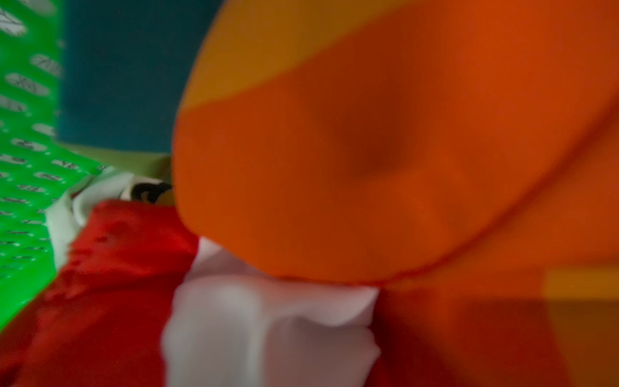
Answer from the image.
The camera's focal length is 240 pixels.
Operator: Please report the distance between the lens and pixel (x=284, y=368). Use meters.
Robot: 0.063m
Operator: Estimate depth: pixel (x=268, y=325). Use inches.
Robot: 2.6in
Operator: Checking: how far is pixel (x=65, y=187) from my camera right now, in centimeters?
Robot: 12.0cm
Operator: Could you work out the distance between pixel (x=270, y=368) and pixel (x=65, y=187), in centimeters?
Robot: 13.2cm
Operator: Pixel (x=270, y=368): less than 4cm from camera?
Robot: no
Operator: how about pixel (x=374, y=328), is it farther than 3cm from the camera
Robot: yes
